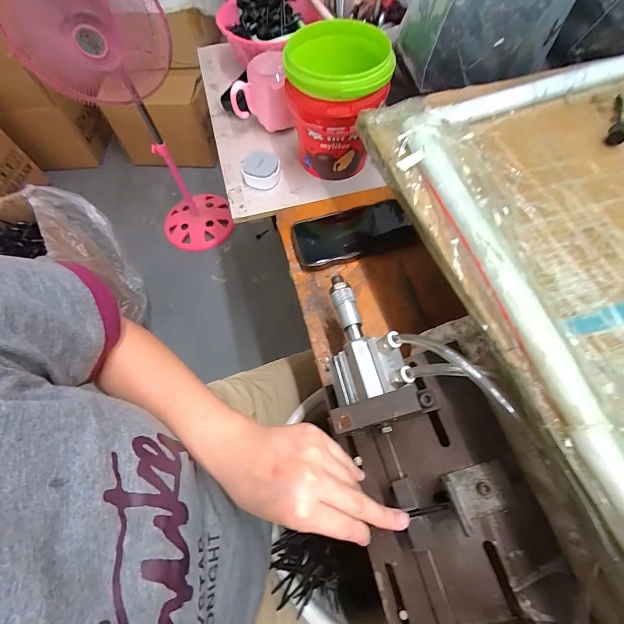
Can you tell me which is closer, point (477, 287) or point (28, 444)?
point (28, 444)

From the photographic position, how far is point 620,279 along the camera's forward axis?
24.7 centimetres

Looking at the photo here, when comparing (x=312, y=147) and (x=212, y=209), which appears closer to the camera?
(x=312, y=147)

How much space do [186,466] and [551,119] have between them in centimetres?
47.9

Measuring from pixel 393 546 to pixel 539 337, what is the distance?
0.214 m

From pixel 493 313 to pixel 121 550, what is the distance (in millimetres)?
280

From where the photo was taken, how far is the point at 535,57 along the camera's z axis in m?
0.382

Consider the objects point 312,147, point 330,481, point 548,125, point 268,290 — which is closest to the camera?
point 330,481

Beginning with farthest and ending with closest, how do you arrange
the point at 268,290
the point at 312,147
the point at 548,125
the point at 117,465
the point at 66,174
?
the point at 66,174 → the point at 268,290 → the point at 312,147 → the point at 548,125 → the point at 117,465

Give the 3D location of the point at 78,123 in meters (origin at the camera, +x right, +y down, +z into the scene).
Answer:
(-1.065, -0.859, 1.446)

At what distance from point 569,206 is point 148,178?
1672 mm

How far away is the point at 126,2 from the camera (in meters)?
0.753

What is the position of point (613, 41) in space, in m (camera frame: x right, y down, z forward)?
(0.367, -0.330, 0.387)

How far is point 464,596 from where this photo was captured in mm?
252

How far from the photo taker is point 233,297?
1.303m

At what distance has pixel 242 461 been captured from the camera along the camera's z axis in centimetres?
23.8

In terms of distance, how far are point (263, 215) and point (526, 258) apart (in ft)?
1.159

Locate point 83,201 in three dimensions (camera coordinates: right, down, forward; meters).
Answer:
(-0.690, -0.334, 0.959)

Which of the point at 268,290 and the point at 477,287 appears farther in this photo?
the point at 268,290

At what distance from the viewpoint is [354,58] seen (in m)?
0.450

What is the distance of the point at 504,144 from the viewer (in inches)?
12.38

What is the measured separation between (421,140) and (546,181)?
0.391 ft

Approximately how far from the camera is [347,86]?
36.5cm
